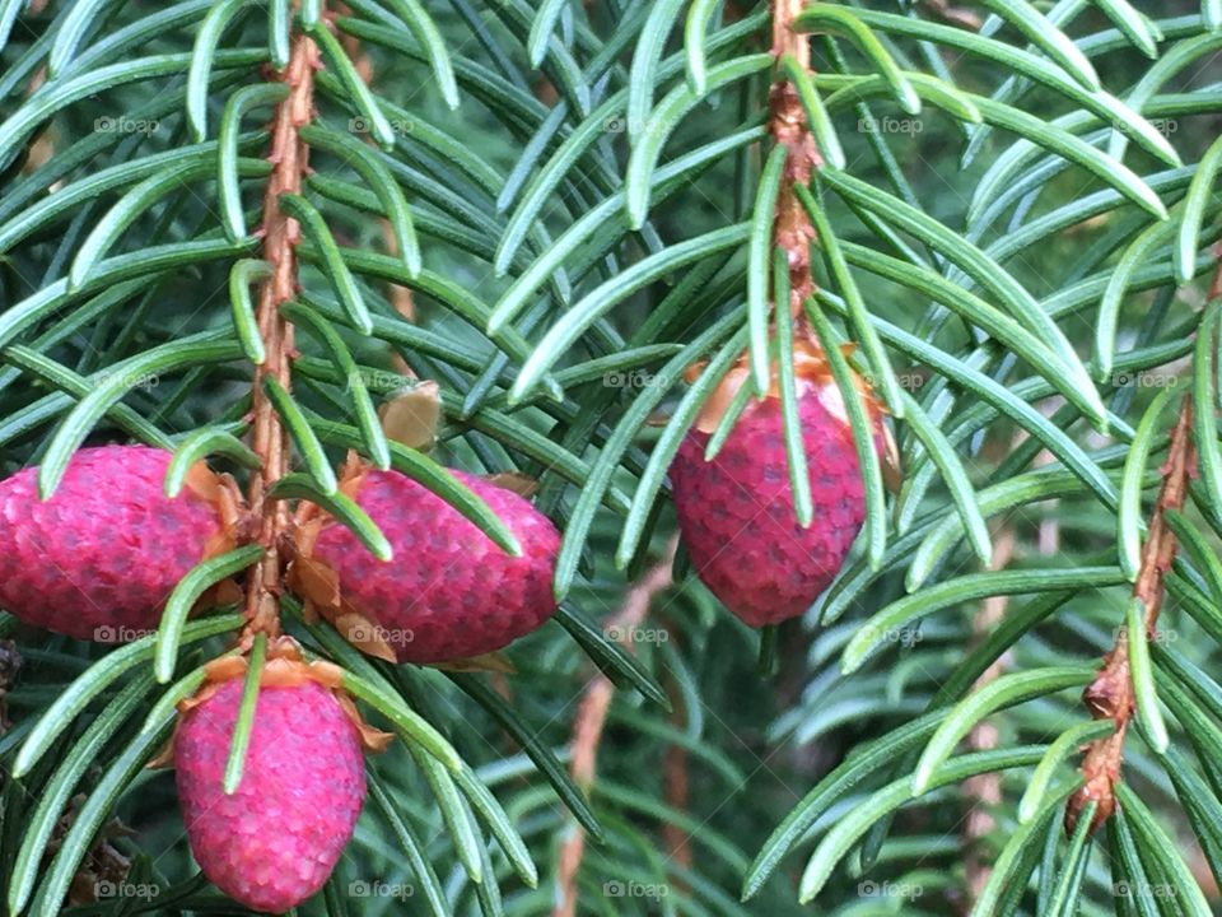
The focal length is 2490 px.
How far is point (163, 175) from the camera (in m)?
0.18
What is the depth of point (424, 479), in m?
0.17
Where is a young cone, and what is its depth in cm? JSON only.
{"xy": [761, 496], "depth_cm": 17.0}
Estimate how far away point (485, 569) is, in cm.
16.9
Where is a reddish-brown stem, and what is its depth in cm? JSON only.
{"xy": [276, 330], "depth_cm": 18.1}
